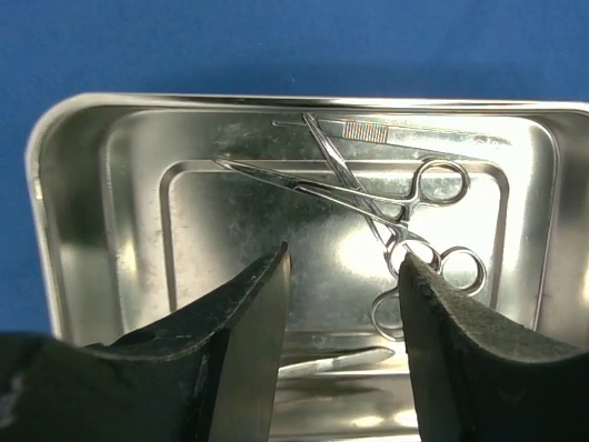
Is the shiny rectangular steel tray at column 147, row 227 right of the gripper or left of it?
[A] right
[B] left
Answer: B
